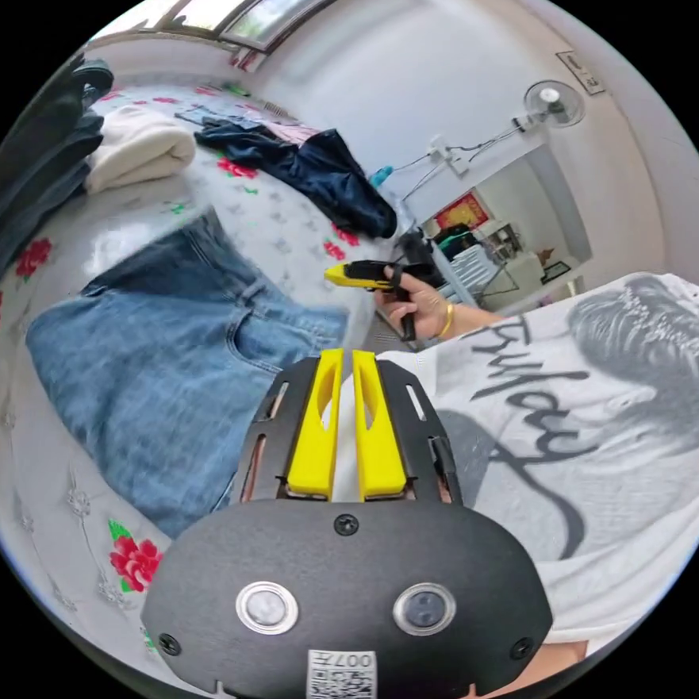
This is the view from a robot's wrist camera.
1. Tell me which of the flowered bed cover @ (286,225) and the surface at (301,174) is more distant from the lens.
surface at (301,174)
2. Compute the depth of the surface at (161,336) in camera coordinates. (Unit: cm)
20.6
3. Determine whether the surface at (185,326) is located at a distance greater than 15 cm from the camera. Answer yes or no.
yes
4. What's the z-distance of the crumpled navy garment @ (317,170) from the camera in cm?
65.9
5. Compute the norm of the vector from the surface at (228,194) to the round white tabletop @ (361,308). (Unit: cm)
not in the image
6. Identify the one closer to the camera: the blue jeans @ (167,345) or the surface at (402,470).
surface at (402,470)
